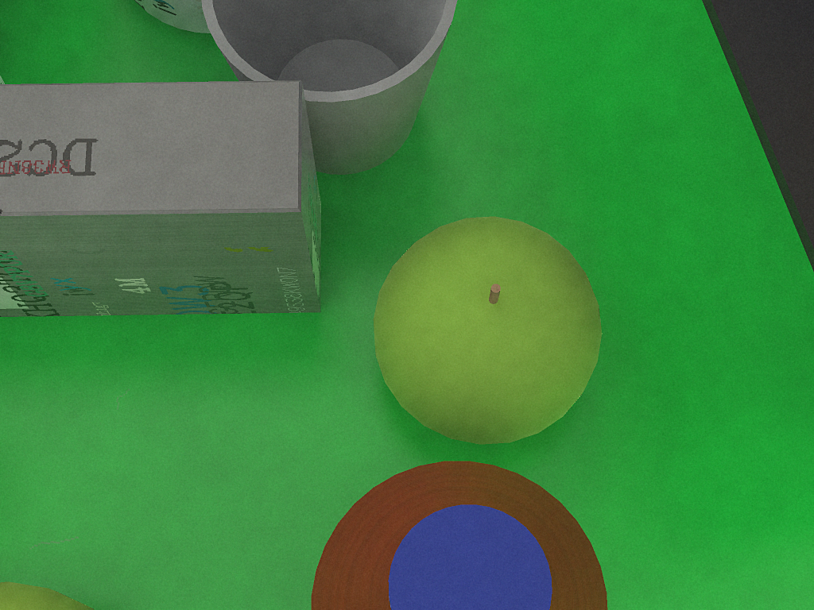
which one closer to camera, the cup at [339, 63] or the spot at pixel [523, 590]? The spot at pixel [523, 590]
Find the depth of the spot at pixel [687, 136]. 45.3 centimetres
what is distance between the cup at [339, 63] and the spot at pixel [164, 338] 10.7 centimetres
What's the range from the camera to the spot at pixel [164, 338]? 43.2 centimetres
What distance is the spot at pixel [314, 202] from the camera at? 40.7 centimetres
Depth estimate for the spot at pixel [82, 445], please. 42.2 centimetres
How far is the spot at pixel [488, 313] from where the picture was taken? 37.1 centimetres
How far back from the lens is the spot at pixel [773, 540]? 41.5 centimetres
